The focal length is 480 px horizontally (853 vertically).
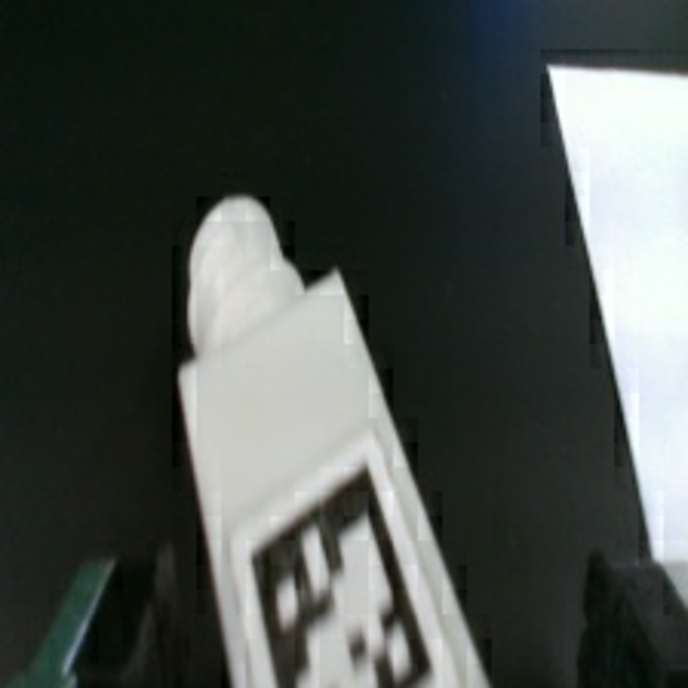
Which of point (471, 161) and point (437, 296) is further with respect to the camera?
point (471, 161)

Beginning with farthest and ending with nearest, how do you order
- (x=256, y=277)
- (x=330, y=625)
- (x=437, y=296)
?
(x=437, y=296) → (x=256, y=277) → (x=330, y=625)

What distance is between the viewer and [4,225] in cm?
13.8

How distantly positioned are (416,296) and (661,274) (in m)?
0.067

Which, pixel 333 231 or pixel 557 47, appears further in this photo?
pixel 557 47

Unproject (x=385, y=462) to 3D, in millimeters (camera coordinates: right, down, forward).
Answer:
(6, 11, 77)

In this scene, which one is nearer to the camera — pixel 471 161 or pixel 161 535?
pixel 161 535

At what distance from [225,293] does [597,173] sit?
11.4 centimetres

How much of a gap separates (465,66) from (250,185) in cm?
7.9

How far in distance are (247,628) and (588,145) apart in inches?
5.35

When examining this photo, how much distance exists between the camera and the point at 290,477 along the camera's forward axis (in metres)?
0.076

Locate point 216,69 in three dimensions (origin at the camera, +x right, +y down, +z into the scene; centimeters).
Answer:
(-4.5, -5.2, 16.7)

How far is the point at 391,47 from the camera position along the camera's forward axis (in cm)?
17.2

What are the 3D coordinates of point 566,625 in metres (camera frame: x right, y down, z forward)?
(0.044, 0.032, 0.098)

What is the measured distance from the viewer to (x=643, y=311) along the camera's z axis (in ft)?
0.419

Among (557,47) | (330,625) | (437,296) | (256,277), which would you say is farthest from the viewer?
(557,47)

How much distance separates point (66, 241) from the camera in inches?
5.34

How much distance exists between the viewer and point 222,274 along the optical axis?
0.335ft

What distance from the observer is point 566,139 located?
6.05 inches

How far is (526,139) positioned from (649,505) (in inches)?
2.91

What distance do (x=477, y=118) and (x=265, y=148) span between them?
0.224 ft

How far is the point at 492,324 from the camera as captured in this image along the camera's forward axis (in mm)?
126

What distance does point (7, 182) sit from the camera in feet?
0.473
